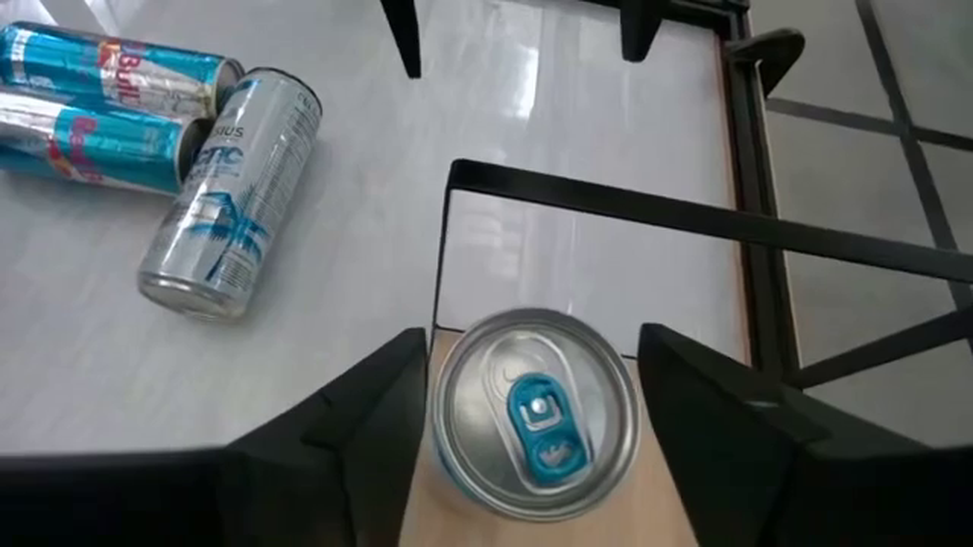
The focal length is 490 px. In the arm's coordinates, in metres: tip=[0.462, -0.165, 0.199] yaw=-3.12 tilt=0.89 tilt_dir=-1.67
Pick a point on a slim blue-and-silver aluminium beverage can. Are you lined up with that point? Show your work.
Slim blue-and-silver aluminium beverage can: at (110, 145)
Going straight down, the gripper lands at: (511, 386)
Error right in the picture ≈ -0.210 m
Error up in the picture ≈ 0.168 m
Picture right, in the arm's axes = (cos(yaw), sin(yaw)) = (cos(-3.12), sin(-3.12)) = (-1.000, -0.022)
Picture up, in the arm's axes = (-sin(yaw), cos(yaw)) = (0.022, -1.000)
Move = error right × picture right + error up × picture up = -0.210 × (-1.000, -0.022) + 0.168 × (0.022, -1.000) = (0.214, -0.163) m
Target = tip + move = (0.462, -0.165) + (0.214, -0.163) = (0.676, -0.328) m
Length of the move = √(0.214² + (-0.163)²) = 0.269 m
Lined up (within 0.02 m)? 0.269 ≥ 0.02, so no
